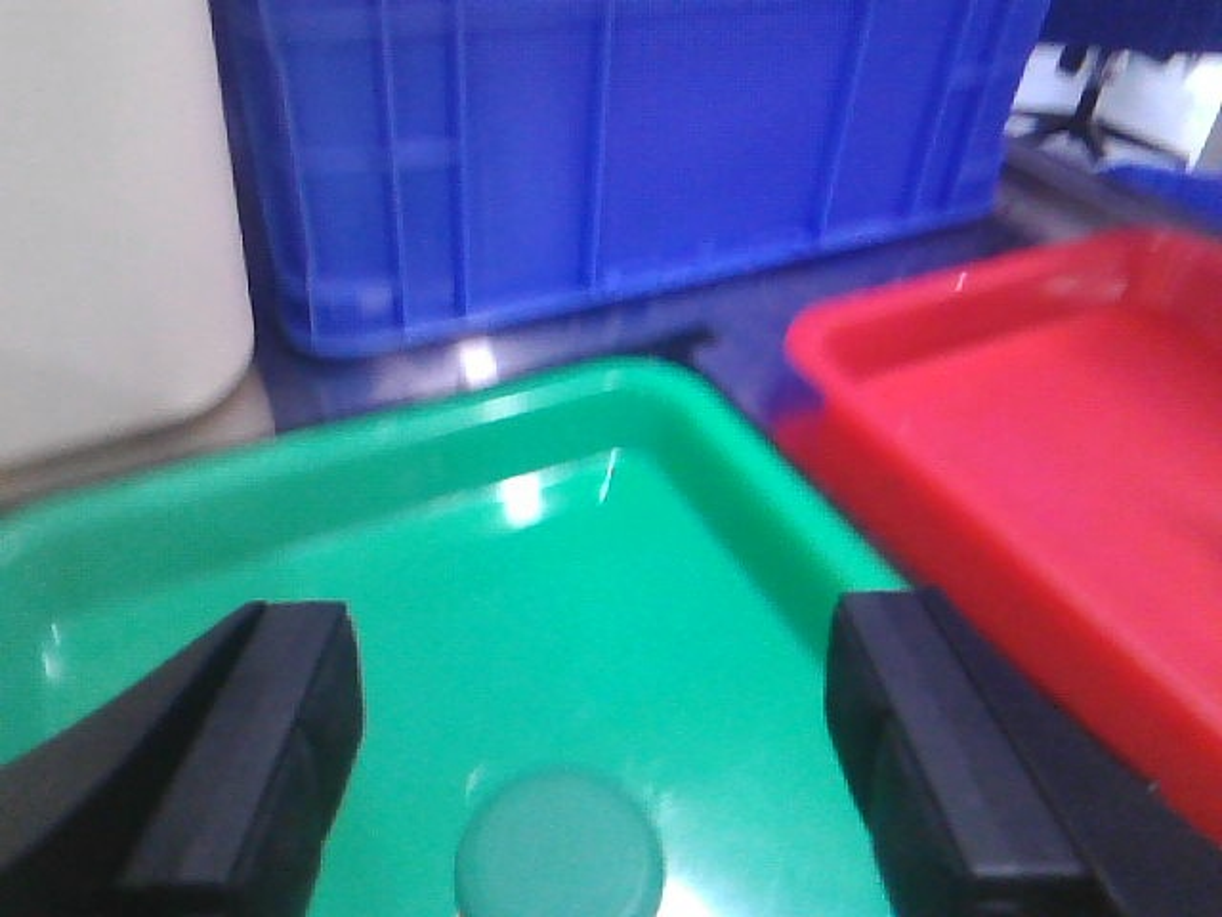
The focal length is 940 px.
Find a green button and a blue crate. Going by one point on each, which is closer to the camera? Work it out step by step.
Green button: pixel (558, 845), depth ≈ 16.5 cm
Blue crate: pixel (472, 163), depth ≈ 39.9 cm
Depths: 16.5 < 39.9
Closer: green button
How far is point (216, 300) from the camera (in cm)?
37.2
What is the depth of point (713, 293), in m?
0.467
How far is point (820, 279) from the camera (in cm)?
48.3
